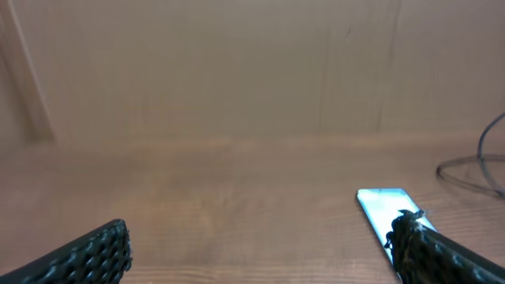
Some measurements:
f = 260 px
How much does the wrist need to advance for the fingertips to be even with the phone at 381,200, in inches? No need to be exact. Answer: 9 inches
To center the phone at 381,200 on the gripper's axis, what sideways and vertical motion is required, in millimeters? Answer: 193 millimeters to the right, 175 millimeters down
